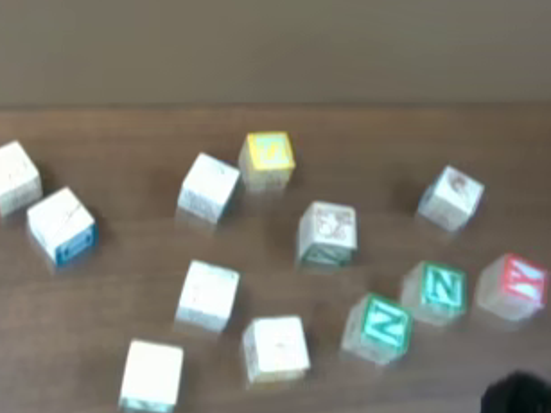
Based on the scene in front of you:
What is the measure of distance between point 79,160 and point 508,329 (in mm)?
319

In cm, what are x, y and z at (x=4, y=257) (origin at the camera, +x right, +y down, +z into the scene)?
(-17.1, 3.2, 35.3)

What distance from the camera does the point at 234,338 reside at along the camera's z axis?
14.35 inches

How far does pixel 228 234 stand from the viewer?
0.400m

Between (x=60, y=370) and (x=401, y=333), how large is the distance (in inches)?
8.00

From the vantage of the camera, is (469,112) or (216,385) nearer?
(216,385)

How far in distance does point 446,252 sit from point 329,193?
0.094m

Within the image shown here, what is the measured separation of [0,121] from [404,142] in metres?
0.311

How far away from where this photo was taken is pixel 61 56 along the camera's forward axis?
37.8 centimetres

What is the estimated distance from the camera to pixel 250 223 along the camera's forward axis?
408 mm

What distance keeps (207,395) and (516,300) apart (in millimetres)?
212

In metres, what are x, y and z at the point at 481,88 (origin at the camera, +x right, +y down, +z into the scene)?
(0.175, -0.101, 0.514)

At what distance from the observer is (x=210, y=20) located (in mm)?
382

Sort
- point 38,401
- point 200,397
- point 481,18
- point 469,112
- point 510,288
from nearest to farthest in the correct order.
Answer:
point 38,401, point 200,397, point 510,288, point 481,18, point 469,112

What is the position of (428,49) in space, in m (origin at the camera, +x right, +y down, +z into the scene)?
(0.115, -0.120, 0.456)

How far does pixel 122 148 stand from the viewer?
0.414 metres

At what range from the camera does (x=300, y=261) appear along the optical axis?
1.321 feet

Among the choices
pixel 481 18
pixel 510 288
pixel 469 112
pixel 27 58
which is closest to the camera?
pixel 27 58

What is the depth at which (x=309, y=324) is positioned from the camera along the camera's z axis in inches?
15.04

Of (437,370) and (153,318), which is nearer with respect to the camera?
(153,318)

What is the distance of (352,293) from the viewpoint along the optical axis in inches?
15.79

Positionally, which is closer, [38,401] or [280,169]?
[38,401]

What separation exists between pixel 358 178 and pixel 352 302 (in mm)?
102
